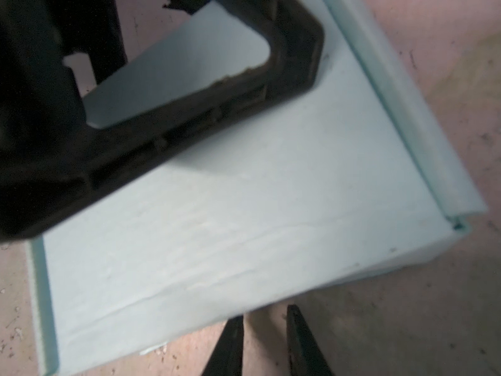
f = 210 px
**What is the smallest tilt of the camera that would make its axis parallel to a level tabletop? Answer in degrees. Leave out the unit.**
68

